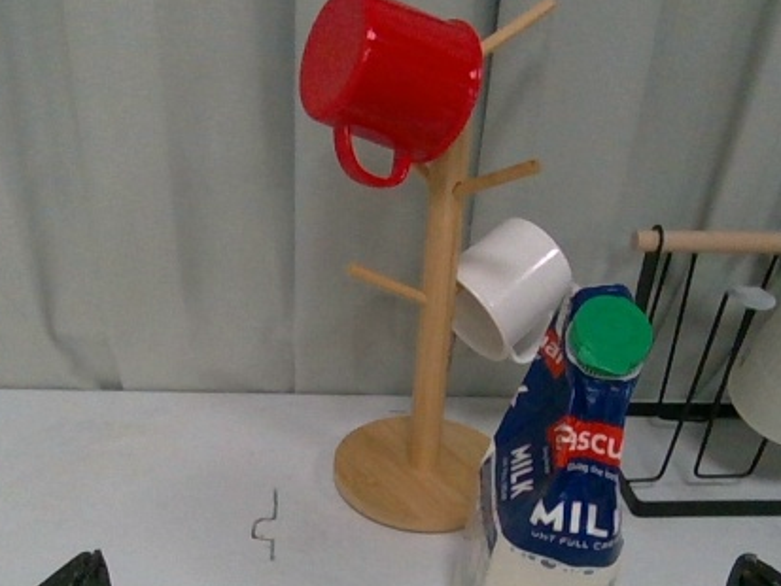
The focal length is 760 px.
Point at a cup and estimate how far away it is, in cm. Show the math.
Position in the image: (392, 72)
Edge pixels: (353, 178), (413, 8)
Apparent span = √((413 - 353)² + (178 - 8)²) = 180 px
Actual span ≈ 8.4 cm
Depth = focal length × actual span / apparent span = 760 × 8.4 / 180 = 35.5 cm
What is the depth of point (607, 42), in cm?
46.1
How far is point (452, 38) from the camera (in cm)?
36.8
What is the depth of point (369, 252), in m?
0.54
